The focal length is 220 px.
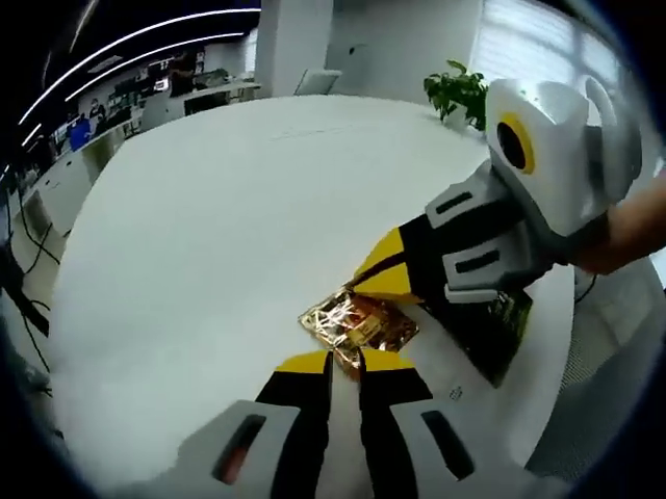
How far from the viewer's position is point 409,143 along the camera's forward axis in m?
0.450

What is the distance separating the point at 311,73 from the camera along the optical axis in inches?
33.46

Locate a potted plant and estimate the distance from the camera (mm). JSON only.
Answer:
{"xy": [458, 89], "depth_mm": 640}

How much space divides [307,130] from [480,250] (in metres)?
0.441

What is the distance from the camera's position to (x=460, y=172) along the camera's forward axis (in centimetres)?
38.2

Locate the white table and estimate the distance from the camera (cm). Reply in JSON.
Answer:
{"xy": [197, 208], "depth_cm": 21.9}

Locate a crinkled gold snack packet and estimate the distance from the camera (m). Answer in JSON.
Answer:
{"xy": [358, 320], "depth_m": 0.147}

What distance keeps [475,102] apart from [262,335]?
1042 millimetres

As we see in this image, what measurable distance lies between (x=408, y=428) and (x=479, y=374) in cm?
12.2

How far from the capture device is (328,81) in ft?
3.463

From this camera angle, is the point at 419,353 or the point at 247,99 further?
the point at 247,99

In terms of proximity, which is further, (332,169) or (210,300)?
(332,169)

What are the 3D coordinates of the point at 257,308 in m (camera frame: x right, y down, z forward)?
(-0.059, 0.043, 0.149)

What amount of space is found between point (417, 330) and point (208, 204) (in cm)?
25.3

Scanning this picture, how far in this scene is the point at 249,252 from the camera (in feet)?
0.604

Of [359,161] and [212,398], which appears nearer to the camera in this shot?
[212,398]

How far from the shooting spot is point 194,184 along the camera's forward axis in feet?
0.834

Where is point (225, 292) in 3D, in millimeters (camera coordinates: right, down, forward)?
(-88, 34, 153)

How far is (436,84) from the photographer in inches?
28.49

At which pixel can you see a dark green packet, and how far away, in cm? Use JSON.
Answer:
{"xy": [498, 331], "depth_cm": 14.4}

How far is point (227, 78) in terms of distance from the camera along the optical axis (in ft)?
10.680
